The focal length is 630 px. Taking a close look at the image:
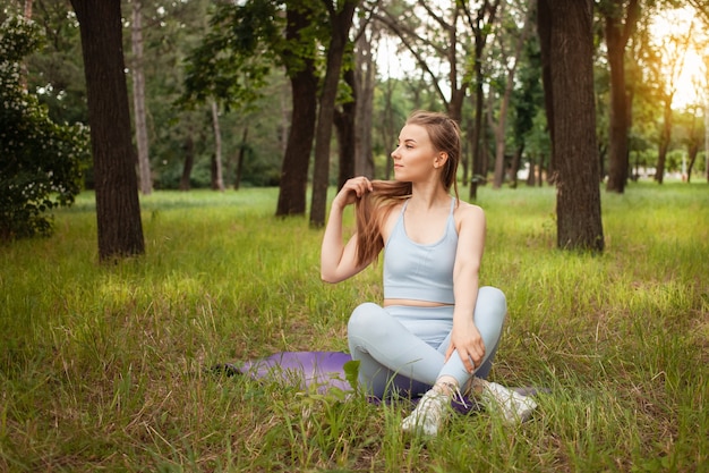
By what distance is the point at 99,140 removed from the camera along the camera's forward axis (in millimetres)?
7180

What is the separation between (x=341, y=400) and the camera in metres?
3.09

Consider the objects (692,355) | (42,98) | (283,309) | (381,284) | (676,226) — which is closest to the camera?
(692,355)

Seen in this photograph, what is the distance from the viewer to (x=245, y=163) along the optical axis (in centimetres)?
5228

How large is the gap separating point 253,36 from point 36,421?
10.1 m

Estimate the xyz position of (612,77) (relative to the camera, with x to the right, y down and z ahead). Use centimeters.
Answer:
(836, -515, 2053)

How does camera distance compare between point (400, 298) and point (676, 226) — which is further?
point (676, 226)

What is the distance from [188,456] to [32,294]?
345 cm

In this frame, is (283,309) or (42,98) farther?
(42,98)

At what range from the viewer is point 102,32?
23.1 feet

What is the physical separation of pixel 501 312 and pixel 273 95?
4089 cm

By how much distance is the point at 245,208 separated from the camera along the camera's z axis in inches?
704

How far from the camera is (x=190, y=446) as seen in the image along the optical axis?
2850 mm

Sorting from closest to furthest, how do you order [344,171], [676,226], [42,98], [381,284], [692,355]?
[692,355], [381,284], [676,226], [344,171], [42,98]

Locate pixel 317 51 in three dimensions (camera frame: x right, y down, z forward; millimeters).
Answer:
(-824, -4135, 14172)

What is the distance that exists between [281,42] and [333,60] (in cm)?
156

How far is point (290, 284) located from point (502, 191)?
24822 mm

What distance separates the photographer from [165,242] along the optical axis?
9055mm

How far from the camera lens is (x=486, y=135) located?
39594 millimetres

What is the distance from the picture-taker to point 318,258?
766 cm

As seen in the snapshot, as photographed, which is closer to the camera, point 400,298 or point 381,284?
point 400,298

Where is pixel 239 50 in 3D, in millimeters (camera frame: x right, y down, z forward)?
(-2224, -3594, 12242)

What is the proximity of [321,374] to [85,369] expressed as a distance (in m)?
1.44
